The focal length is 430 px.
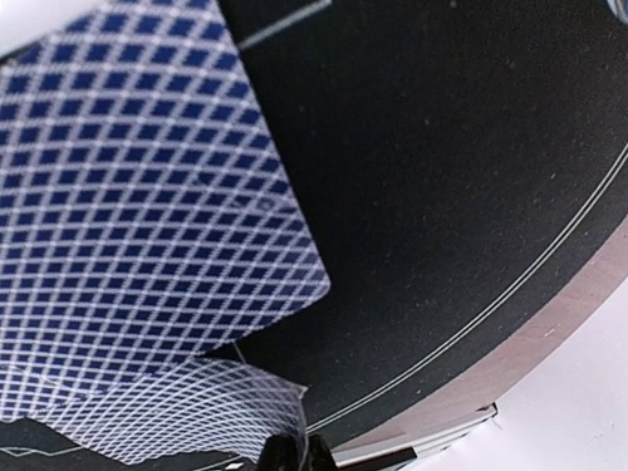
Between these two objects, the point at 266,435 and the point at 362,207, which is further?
the point at 266,435

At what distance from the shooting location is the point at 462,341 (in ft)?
0.50

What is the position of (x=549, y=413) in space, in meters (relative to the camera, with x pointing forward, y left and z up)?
(0.321, -0.212, -0.160)

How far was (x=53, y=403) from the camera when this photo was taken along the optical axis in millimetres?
78

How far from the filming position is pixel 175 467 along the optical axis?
0.14m

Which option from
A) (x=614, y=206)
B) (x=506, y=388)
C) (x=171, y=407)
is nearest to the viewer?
(x=171, y=407)

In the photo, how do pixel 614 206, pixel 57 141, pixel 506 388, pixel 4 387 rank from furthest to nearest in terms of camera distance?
pixel 506 388 → pixel 614 206 → pixel 4 387 → pixel 57 141

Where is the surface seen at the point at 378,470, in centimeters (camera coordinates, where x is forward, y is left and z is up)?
(29.0, -5.1, -17.8)

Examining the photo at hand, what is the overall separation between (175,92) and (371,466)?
1.019 ft

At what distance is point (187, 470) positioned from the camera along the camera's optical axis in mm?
149

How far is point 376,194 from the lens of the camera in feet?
0.25

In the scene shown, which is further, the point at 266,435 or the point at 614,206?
the point at 614,206

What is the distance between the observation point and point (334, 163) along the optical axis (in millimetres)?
67

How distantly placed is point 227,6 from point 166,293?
1.80 inches

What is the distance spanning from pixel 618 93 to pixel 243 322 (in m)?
0.10

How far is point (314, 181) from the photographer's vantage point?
0.223 ft

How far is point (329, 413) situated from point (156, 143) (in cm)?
13.1

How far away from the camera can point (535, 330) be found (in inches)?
8.17

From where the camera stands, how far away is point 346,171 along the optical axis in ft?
0.23

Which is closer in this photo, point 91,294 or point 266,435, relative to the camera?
point 91,294

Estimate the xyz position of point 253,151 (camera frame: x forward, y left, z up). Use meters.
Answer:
(0.057, 0.008, 0.011)

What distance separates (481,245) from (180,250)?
7.7 cm

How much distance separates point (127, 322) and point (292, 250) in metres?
0.03
